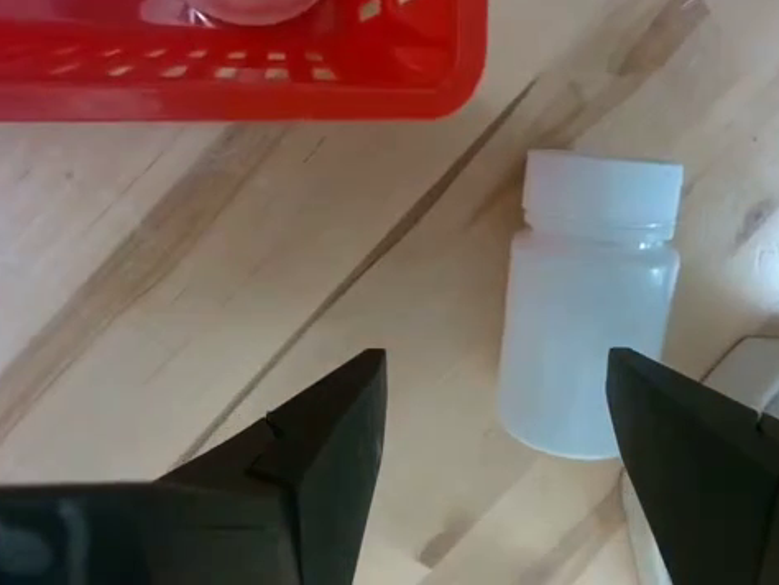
Gripper needs to go left or right to reach the pill bottle?
(1) right (2) left
Answer:
(1)
How far forward must the end effector still travel before its fingertips come level with the pill bottle?
Answer:
0.5 inches.
